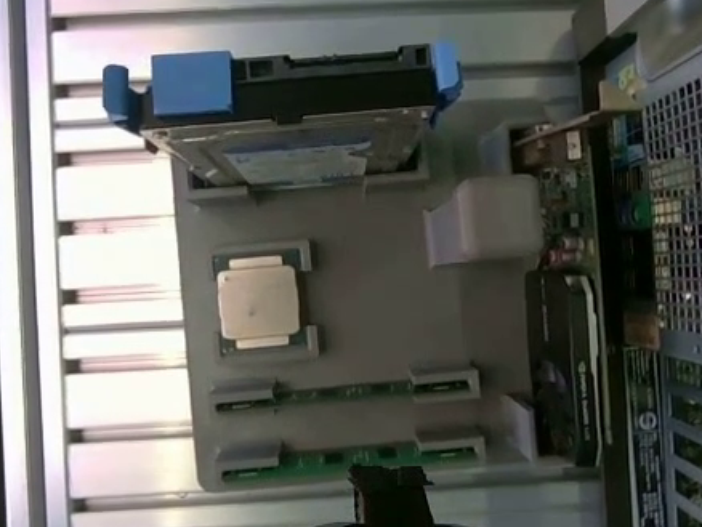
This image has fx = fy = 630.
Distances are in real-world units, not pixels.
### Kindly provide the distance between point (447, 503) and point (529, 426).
7.7 centimetres

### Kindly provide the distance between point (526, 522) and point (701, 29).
27.7 centimetres

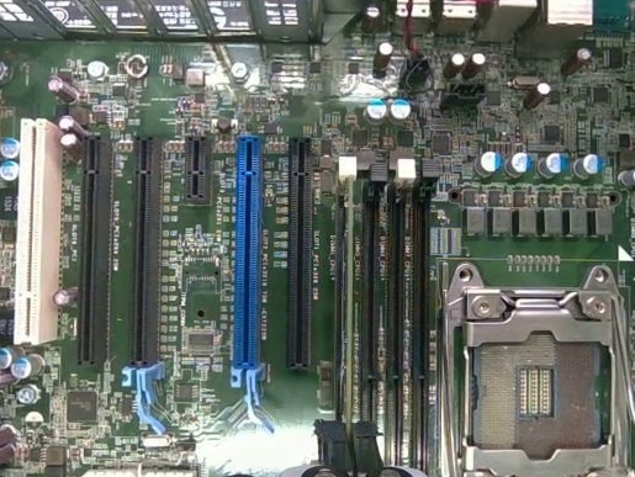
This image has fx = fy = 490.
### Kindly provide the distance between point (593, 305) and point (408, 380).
8.0 centimetres

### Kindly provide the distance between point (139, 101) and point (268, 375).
12.4 centimetres

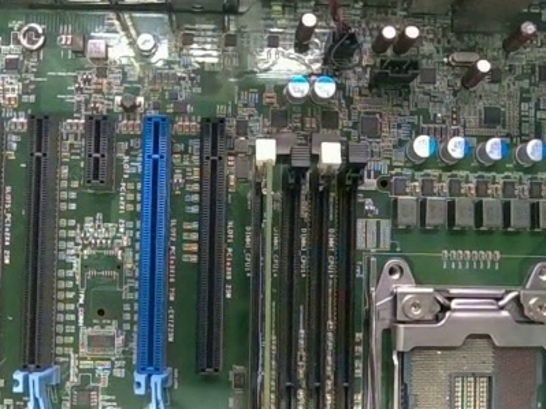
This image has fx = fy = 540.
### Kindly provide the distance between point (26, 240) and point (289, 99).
10.8 centimetres

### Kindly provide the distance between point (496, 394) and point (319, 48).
14.3 centimetres

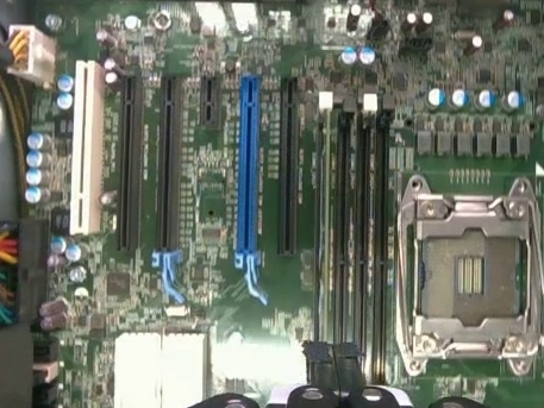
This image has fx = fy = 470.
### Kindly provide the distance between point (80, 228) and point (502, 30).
24.1 centimetres

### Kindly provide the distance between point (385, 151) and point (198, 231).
10.6 centimetres

